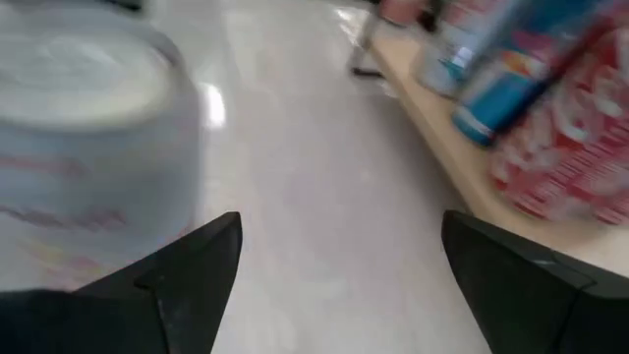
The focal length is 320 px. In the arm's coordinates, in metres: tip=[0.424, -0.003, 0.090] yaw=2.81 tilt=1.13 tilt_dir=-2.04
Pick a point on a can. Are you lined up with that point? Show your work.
Can: at (475, 23)
Going straight down, the gripper lands at: (286, 319)
Gap right in the picture ≈ 0.111 m
Gap up in the picture ≈ 0.193 m
Picture right, in the arm's axes = (cos(yaw), sin(yaw)) = (cos(2.81), sin(2.81)) = (-0.946, 0.326)
Picture up, in the arm's axes = (-sin(yaw), cos(yaw)) = (-0.326, -0.946)
Move = gap right × picture right + gap up × picture up = 0.111 × (-0.946, 0.326) + 0.193 × (-0.326, -0.946) = (-0.168, -0.146) m
Goal = tip + move = (0.424, -0.003) + (-0.168, -0.146) = (0.256, -0.149) m
Length of the move = √((-0.168)² + (-0.146)²) = 0.223 m
Lined up (within 0.02 m)? 0.223 ≥ 0.02, so no
